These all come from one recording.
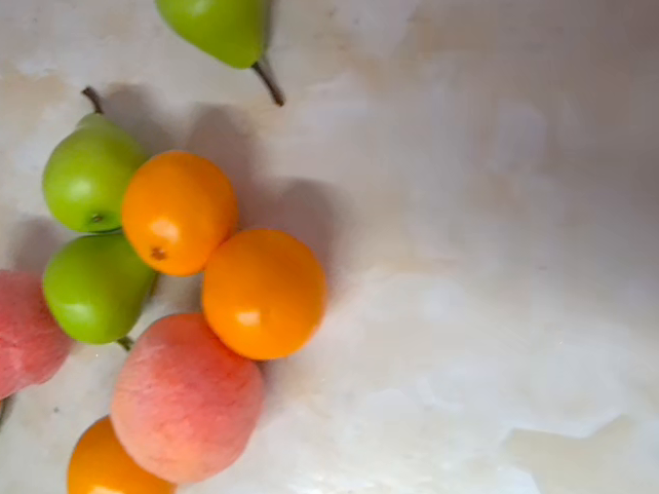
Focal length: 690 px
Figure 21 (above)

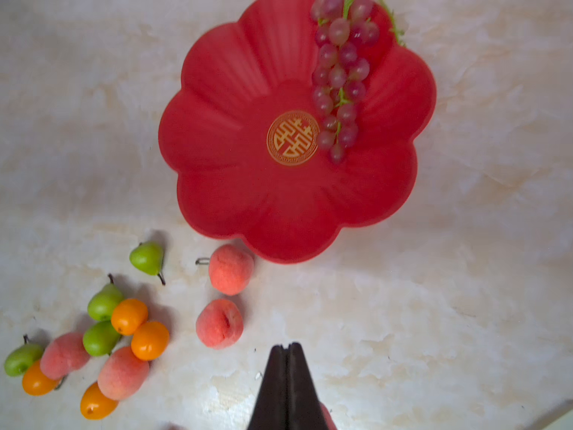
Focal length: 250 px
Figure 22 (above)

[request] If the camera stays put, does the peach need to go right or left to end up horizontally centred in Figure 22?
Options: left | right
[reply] right
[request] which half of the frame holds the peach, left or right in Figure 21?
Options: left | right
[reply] left
